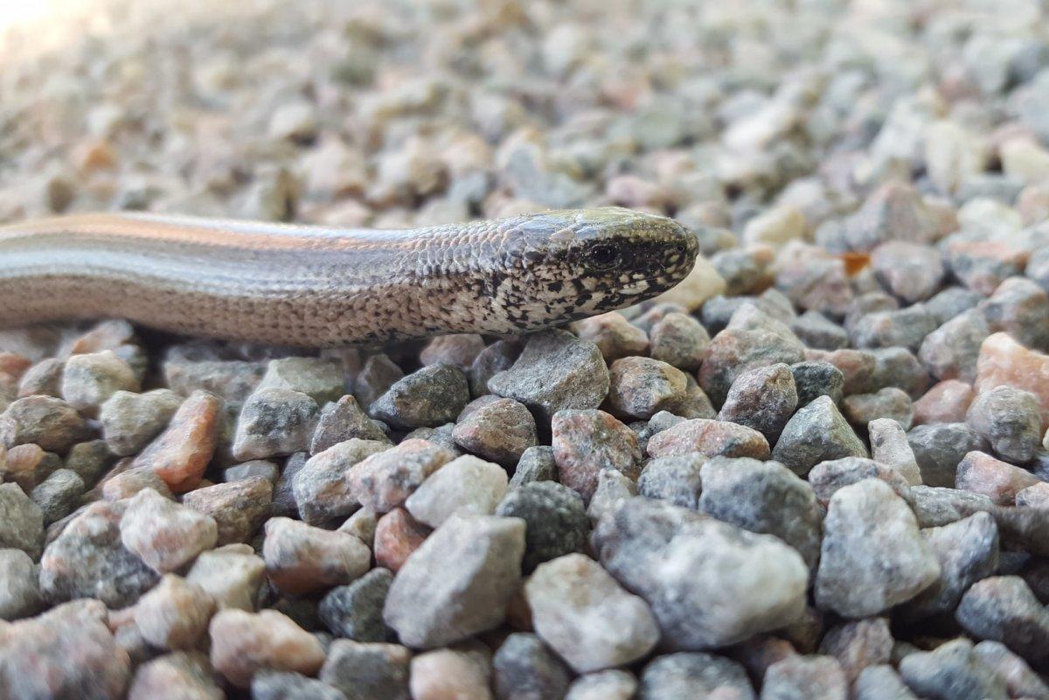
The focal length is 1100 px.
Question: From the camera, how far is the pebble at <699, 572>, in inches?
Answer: 3.1

